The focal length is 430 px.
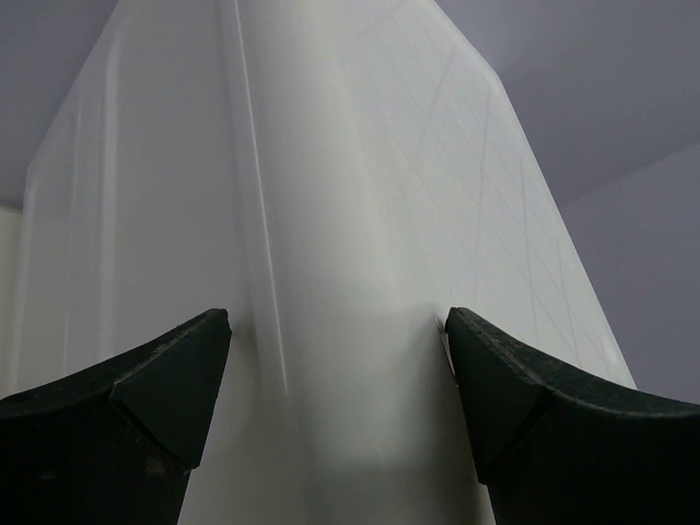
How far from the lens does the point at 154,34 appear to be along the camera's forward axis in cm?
24.6

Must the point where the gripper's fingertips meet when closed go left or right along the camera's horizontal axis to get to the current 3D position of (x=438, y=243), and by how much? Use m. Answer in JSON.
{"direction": "right", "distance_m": 0.042}

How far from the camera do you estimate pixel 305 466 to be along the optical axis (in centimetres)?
11.6

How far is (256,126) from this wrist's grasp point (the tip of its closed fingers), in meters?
0.08

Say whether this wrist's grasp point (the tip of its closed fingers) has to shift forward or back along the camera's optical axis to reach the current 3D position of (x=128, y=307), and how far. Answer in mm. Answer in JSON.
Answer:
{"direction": "forward", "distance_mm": 65}

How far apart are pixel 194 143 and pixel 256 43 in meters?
0.05

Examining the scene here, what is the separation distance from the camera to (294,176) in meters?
0.15

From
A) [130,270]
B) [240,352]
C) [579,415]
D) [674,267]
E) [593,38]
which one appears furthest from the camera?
[674,267]

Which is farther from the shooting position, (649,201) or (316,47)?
(649,201)

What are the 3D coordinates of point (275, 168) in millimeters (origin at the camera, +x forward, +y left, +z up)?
(150, 27, 35)

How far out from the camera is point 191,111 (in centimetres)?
20.0

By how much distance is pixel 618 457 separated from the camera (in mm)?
56

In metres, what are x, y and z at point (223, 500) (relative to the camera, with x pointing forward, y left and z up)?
(0.136, 0.042, -0.075)

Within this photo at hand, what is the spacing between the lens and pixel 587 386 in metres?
0.08

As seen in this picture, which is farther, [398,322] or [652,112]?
[652,112]

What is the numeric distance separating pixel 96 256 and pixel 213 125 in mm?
129

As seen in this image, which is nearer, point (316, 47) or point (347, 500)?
point (347, 500)

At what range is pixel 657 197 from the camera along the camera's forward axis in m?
0.68

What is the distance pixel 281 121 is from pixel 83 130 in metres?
0.23

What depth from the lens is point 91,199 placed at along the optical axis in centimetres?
27.4

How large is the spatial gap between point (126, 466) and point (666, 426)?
91mm

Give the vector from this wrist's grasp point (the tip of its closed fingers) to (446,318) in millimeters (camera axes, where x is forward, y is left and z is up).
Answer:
(7, -40, -2)

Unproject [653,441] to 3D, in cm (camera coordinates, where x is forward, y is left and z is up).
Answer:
(5.0, -3.5, -2.0)

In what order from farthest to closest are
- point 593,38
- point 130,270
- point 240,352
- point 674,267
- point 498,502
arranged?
point 674,267 → point 593,38 → point 130,270 → point 240,352 → point 498,502

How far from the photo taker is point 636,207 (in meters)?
0.71

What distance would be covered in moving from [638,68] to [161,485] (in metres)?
0.60

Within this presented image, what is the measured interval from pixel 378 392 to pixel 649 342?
2.373 feet
